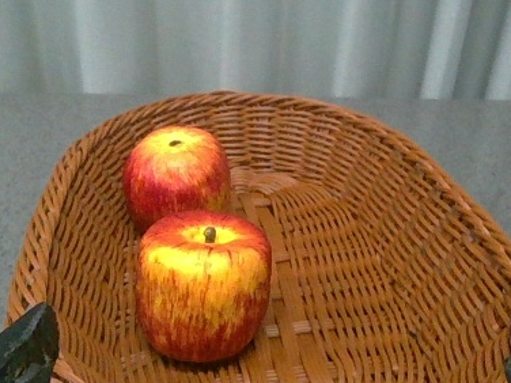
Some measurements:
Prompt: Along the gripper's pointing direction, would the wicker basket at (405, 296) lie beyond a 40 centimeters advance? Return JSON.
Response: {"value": false}

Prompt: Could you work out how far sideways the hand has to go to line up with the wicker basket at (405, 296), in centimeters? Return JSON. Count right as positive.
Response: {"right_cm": 9.5}

